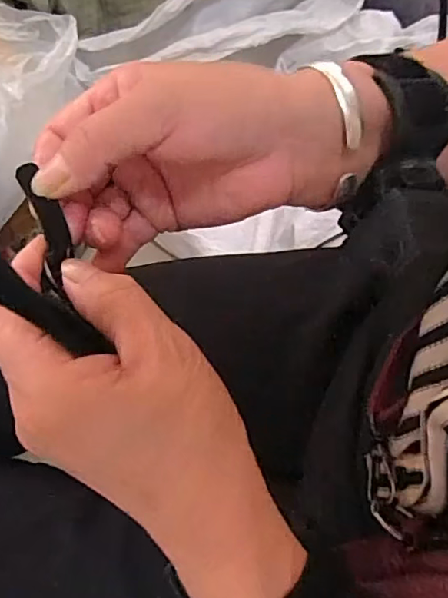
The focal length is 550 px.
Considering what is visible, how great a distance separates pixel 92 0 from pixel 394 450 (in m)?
0.753

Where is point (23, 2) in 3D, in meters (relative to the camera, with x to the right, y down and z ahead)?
(-0.281, -0.411, 0.717)

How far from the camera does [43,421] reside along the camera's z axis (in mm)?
168

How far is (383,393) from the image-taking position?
0.279 meters

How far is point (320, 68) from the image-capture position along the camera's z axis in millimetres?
242

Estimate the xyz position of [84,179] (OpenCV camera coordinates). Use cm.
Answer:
(-5.7, -4.7, 20.9)

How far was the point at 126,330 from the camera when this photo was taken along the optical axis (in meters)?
0.191

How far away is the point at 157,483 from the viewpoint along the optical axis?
0.177 m

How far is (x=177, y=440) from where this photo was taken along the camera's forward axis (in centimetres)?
18.0

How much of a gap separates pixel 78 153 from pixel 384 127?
12.8 centimetres

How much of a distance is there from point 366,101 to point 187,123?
8.2 cm

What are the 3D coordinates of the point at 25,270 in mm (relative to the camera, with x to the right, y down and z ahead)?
(-80, -12, 205)

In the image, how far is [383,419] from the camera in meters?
0.271

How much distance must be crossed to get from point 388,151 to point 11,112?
0.317m

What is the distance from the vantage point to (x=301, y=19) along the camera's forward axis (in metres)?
0.812

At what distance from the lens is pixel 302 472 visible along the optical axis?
31.2 centimetres
